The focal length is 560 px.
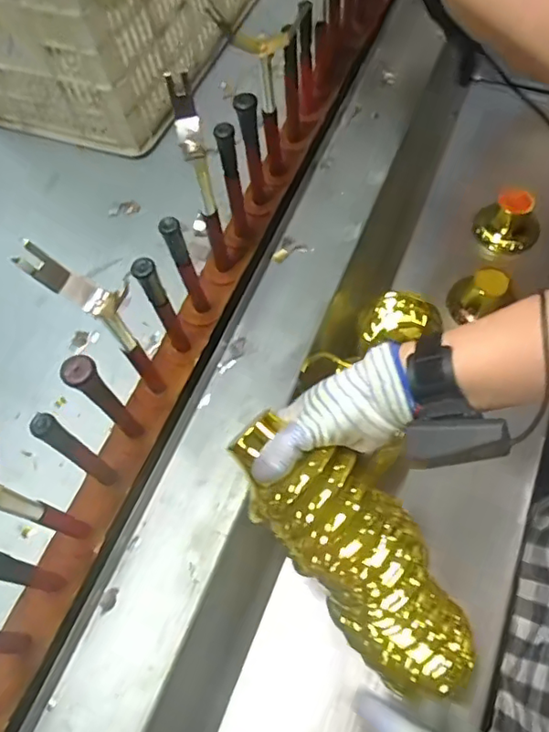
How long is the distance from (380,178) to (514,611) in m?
0.565

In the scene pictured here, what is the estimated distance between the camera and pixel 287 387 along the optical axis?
1.899 feet

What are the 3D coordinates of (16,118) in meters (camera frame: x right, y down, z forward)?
(-0.369, -0.356, 0.805)

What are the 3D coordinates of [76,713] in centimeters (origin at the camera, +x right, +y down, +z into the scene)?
(-16.4, 28.7, 46.6)

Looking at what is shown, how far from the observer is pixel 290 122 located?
693 millimetres

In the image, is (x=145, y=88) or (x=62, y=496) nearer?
(x=62, y=496)

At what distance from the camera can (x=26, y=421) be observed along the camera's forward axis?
60.3cm

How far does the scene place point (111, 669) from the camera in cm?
47.6

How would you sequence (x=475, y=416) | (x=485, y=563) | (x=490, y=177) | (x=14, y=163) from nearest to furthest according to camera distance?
1. (x=475, y=416)
2. (x=485, y=563)
3. (x=14, y=163)
4. (x=490, y=177)

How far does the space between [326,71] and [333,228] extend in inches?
9.08

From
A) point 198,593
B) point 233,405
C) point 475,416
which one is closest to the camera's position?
point 475,416

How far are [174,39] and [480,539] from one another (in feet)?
2.488

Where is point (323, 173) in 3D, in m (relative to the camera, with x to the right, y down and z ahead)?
(0.063, -0.244, 0.712)

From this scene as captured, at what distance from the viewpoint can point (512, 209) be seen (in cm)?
81.9

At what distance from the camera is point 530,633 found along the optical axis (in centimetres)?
67.4

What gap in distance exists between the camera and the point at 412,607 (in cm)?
48.7

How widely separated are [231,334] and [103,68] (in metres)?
0.348

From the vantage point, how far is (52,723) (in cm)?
46.8

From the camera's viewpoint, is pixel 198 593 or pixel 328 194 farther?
pixel 328 194

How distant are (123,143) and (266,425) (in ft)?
1.629

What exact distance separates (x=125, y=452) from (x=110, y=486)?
0.035 meters

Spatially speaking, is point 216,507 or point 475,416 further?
point 216,507

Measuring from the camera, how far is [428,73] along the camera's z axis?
0.752m
